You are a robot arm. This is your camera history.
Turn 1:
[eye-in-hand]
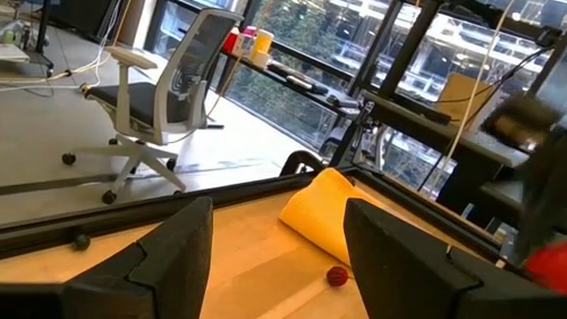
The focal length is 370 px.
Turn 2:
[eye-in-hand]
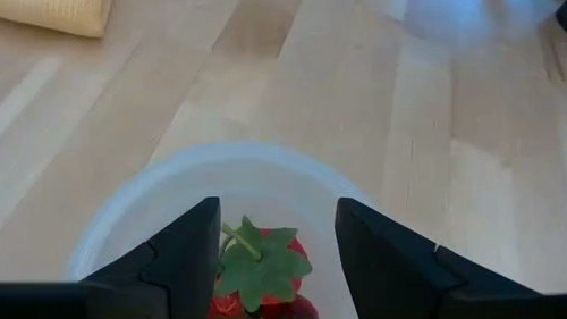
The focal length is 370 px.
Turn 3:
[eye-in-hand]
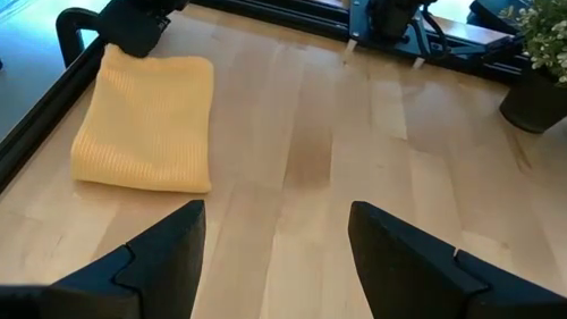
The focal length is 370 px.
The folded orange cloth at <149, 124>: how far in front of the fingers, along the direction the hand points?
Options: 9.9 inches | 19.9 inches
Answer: 9.9 inches
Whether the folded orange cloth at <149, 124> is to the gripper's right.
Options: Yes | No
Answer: No
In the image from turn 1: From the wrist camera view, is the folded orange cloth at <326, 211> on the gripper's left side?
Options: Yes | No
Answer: No
